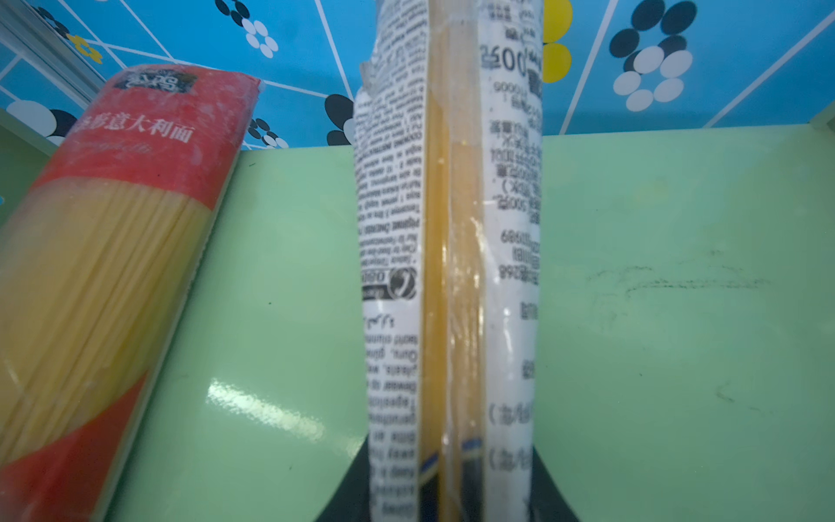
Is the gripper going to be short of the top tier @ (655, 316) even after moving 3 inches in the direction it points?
Nope.
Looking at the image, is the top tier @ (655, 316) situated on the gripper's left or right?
Right, judging by the image.
